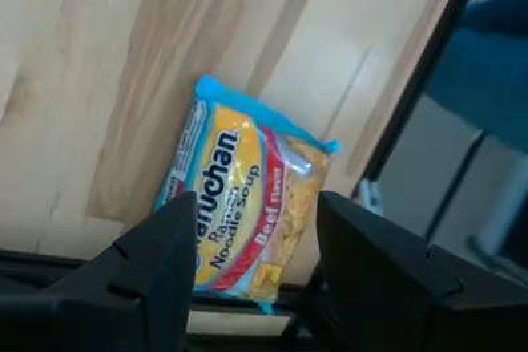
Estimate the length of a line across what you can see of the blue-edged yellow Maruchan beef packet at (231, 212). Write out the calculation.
True span ≈ 12.4 cm
Endpoints: (203, 290), (270, 109)
Span in the image = sqrt((270 - 203)^2 + (290 - 109)^2) = 193 px
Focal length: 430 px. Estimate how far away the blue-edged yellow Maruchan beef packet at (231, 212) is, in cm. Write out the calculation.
Distance from the camera = focal length * true span / span in the image = 430 * 12.4 / 193 = 27.6 cm
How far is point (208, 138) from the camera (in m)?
0.256
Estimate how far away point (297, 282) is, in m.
0.366
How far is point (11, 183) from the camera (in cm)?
23.5
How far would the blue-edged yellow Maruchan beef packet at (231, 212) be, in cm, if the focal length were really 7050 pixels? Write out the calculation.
Distance from the camera = focal length * true span / span in the image = 7050 * 12.4 / 193 = 453.0 cm
